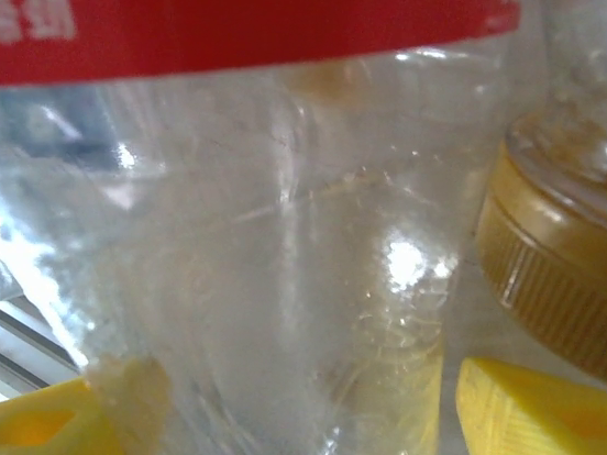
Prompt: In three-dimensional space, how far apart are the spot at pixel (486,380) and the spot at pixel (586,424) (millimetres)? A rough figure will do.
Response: About 16 mm, straight-line.

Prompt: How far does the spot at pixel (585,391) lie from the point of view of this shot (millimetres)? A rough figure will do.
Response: Roughly 73 mm.

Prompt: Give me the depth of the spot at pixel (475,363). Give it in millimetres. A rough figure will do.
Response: Estimated at 86 mm.

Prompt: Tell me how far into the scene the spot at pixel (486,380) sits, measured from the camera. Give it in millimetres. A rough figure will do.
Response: 80 mm or so.

